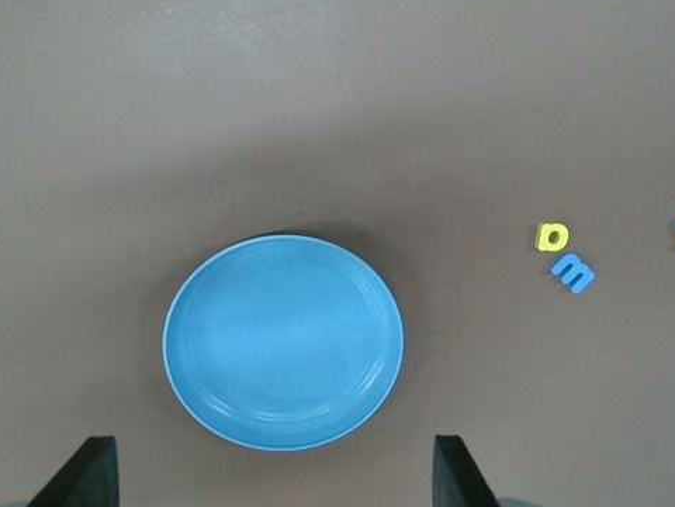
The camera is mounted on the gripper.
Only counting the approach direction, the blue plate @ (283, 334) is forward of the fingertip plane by 11.8 inches.
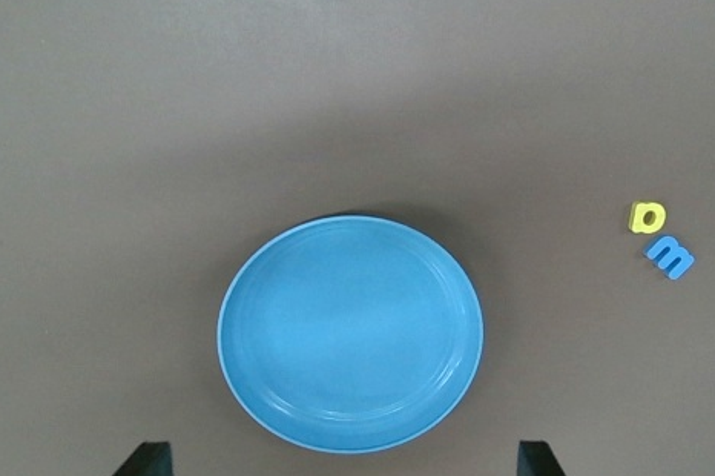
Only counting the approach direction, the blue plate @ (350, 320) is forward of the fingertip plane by 11.6 inches.
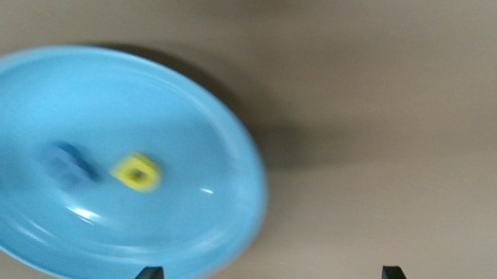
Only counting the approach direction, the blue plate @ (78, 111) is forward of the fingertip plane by 3.1 inches.
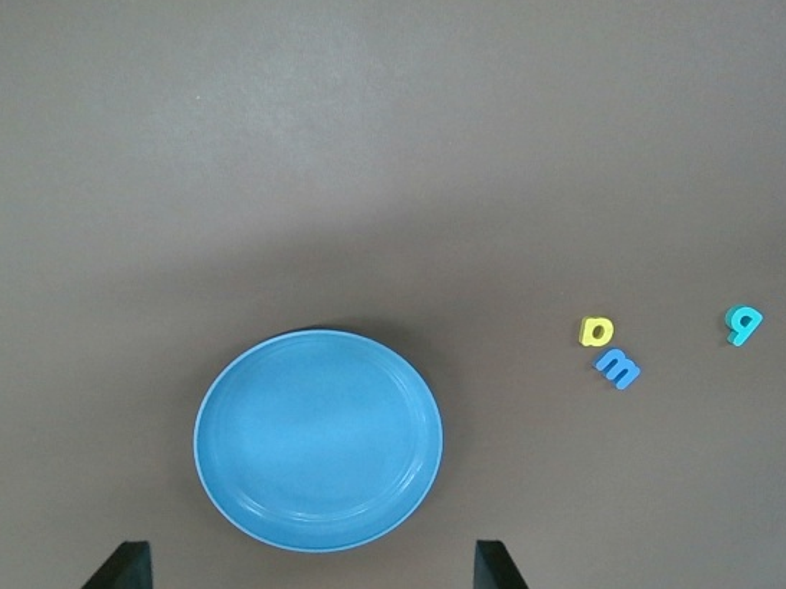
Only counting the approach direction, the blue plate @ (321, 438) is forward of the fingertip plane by 11.7 inches.
